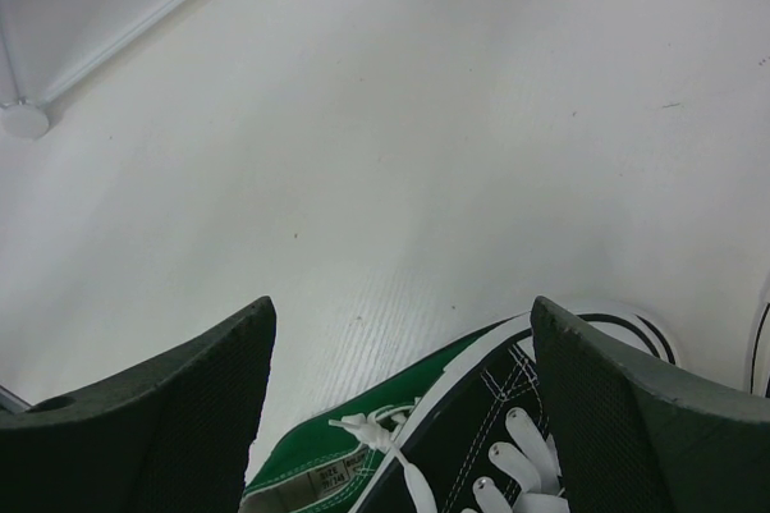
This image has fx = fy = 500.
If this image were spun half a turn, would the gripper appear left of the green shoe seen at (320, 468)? Yes
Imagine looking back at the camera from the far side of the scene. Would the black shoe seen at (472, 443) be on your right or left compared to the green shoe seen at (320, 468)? Left
